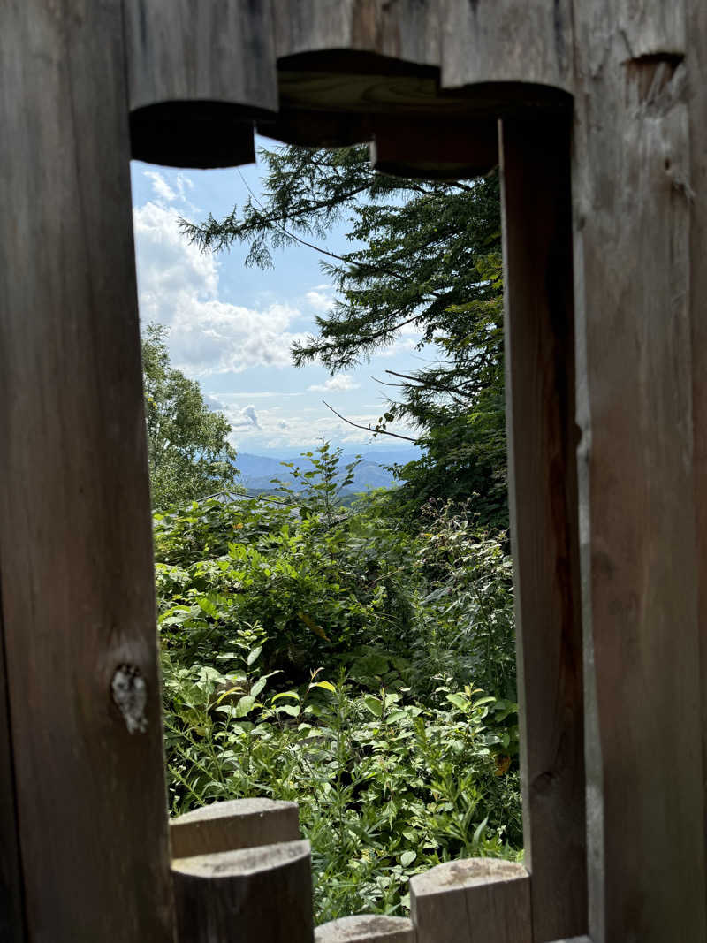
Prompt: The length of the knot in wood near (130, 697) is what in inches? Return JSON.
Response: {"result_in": 1.7}

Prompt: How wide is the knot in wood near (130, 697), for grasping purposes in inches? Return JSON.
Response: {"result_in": 0.8}

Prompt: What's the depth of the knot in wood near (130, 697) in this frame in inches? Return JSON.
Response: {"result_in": 26.8}

